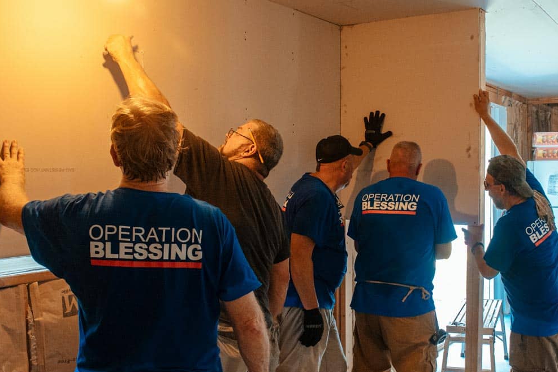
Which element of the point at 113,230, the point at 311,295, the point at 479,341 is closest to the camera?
the point at 113,230

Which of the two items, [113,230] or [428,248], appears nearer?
[113,230]

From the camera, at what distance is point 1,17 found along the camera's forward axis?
1.84 meters

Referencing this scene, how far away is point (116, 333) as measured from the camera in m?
1.38

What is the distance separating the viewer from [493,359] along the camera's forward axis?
131 inches

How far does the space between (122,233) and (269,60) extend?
160cm

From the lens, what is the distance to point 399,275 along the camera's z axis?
8.34 ft

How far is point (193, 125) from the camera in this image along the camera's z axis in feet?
7.82

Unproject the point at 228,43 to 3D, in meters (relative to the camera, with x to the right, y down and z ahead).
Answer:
(-0.21, -0.63, 2.54)

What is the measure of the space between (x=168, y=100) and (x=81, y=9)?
17.5 inches

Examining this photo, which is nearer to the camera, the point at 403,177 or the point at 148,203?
the point at 148,203

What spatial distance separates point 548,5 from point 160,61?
6.30 ft

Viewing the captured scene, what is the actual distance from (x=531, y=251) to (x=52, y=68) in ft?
6.74

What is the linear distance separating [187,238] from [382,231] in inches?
54.4

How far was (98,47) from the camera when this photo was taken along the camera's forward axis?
209 centimetres

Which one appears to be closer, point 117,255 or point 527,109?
point 117,255

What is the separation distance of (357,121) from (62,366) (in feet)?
6.28

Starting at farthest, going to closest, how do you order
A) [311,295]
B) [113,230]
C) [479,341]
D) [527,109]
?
1. [527,109]
2. [479,341]
3. [311,295]
4. [113,230]

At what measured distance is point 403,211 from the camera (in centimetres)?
254

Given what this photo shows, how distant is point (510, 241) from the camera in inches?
97.1

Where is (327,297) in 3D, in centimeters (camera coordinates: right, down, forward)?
(23, 52, 262)

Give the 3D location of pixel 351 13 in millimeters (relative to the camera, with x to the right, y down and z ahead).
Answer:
(386, -912, 2983)

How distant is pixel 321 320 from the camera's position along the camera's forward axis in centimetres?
248
